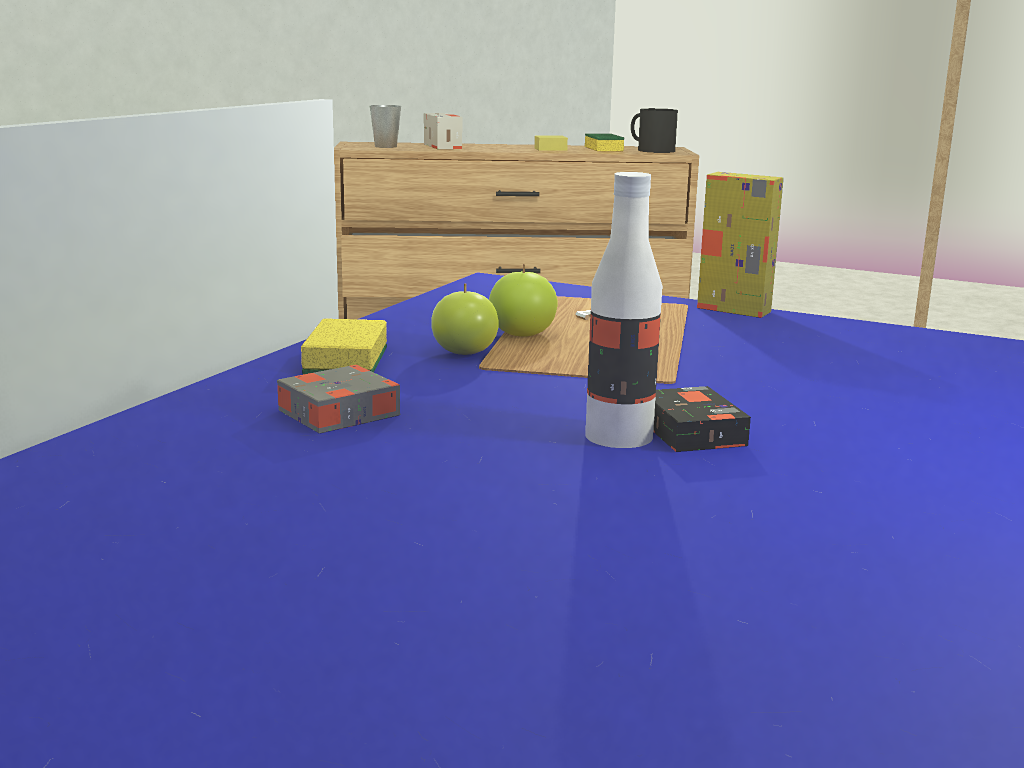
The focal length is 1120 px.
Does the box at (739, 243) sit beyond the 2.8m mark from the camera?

no

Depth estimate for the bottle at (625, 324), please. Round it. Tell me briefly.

About 0.9m.

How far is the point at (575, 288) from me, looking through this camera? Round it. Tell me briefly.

It's about 1.6m away.

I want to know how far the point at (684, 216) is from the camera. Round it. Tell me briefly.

Approximately 2.7m.

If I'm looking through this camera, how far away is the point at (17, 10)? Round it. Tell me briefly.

Looks like 4.1m.

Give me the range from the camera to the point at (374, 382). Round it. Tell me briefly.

Roughly 1.0m.

